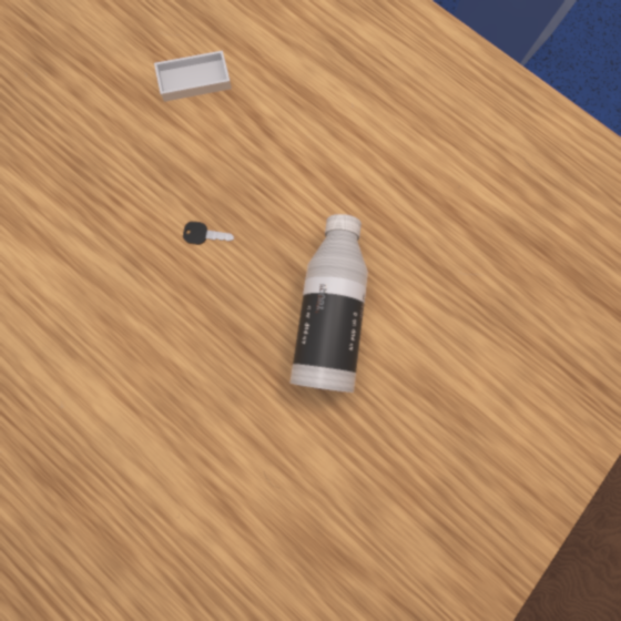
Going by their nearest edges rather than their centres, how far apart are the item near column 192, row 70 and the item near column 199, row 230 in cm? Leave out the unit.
13.0
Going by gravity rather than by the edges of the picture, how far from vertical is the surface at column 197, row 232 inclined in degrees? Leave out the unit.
90
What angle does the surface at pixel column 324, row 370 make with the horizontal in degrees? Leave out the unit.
3
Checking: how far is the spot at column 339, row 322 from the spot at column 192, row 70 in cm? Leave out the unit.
29.8
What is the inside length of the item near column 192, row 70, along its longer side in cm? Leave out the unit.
6.3
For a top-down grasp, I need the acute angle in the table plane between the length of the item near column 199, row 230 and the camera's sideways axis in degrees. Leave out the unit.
8
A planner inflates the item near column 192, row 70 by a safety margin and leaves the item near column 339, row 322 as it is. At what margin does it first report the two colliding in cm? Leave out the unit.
17.6
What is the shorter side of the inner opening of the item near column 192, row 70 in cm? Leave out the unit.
3.1
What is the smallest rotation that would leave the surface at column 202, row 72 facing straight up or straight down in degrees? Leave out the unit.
0
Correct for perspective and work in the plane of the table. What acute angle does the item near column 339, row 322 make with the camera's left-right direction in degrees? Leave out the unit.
82
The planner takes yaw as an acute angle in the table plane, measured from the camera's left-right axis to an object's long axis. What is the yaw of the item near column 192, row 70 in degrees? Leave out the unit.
14
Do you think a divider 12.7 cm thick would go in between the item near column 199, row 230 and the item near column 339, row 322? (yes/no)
No.
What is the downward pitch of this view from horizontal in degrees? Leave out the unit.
80
